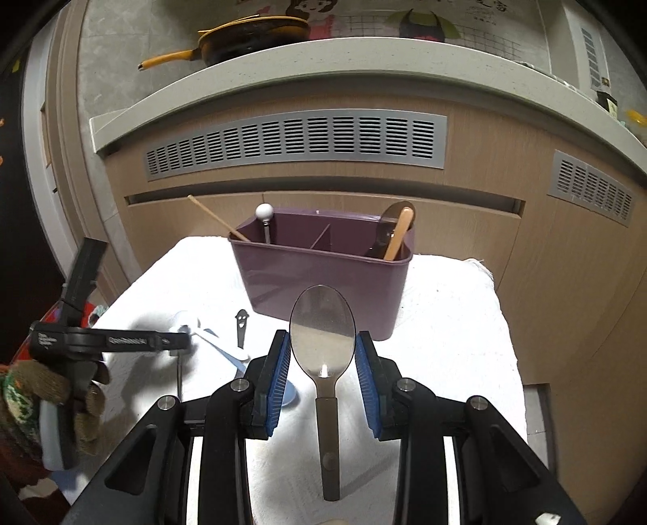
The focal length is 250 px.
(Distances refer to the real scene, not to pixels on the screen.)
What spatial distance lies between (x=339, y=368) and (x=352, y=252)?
18.7 centimetres

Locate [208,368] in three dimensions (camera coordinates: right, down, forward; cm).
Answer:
(-12.2, 10.2, 23.5)

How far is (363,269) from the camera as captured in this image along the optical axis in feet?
0.681

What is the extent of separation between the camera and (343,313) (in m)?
0.124

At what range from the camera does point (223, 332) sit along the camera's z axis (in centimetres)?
27.7

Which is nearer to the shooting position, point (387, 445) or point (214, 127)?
point (387, 445)

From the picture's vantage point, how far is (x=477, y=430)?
5.2 centimetres

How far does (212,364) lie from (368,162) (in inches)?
13.02

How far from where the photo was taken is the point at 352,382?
219mm

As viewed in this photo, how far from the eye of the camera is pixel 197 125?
345mm

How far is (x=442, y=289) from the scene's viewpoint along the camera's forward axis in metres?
0.315

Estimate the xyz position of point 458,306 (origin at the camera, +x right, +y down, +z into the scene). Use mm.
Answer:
(175, 42, 285)

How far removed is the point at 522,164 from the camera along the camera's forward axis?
25.2 centimetres

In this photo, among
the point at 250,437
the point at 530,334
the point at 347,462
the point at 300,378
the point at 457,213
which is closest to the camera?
the point at 250,437

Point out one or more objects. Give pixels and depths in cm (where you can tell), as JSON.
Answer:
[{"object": "ball-topped rod", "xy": [265, 212], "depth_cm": 28.1}, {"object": "yellow pan", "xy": [251, 32]}, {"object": "purple caddy", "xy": [324, 279]}, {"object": "metal spoon", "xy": [323, 318], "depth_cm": 12.3}, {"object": "wooden spoon", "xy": [398, 234], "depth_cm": 23.8}, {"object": "wooden stick", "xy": [214, 217]}]

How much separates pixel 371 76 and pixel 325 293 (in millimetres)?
305

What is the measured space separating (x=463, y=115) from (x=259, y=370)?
36.9cm

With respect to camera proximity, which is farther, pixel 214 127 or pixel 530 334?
pixel 530 334
